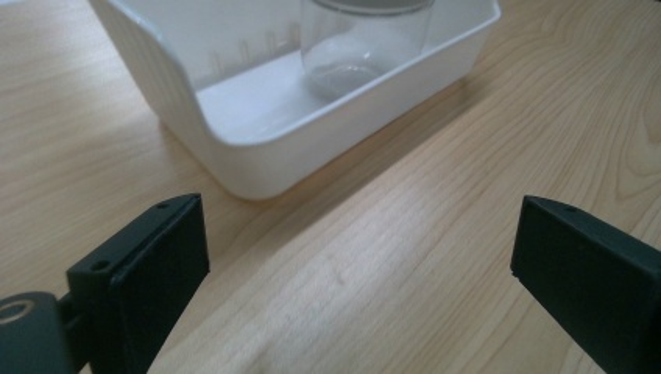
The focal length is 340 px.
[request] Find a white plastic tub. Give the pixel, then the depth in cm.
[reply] (x=258, y=147), 13.9cm
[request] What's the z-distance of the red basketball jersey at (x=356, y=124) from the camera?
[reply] not visible
